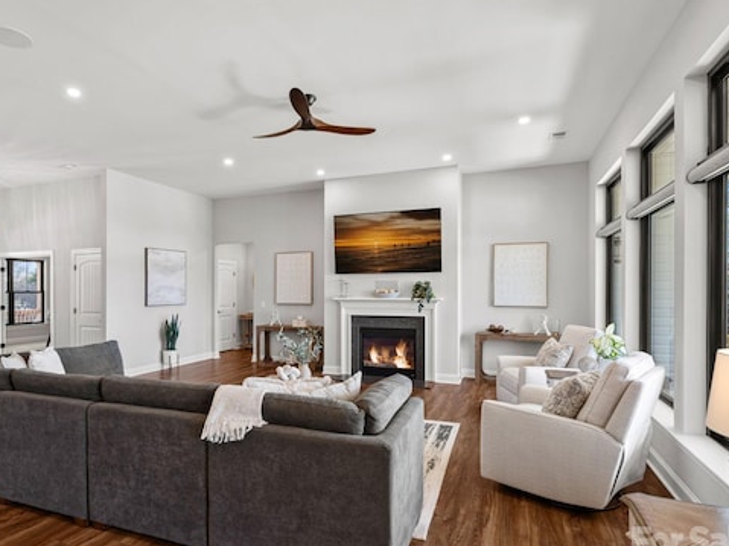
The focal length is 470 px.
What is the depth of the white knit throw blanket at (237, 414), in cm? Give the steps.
Opposite edges: (204, 422), (265, 422)
Real size ≈ 29.0 cm
Apparent size = 265 − 204 = 61 px
Depth = focal length × real size / apparent size = 470 × 29.0 / 61 = 223.4 cm
